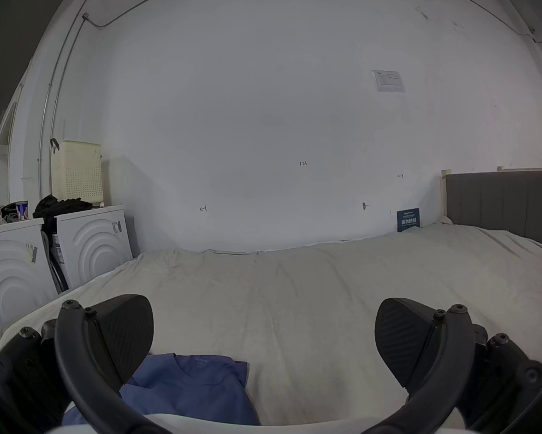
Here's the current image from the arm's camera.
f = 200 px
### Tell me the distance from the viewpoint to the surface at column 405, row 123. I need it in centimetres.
Around 100 centimetres.

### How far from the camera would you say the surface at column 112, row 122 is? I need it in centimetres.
Somewhere near 119 centimetres.

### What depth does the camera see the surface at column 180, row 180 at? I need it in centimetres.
Somewhere near 121 centimetres.

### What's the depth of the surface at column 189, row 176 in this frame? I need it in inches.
47 inches, roughly.

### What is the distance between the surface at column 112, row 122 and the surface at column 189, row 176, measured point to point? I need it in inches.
I get 38 inches.

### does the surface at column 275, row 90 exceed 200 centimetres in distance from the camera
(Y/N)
N

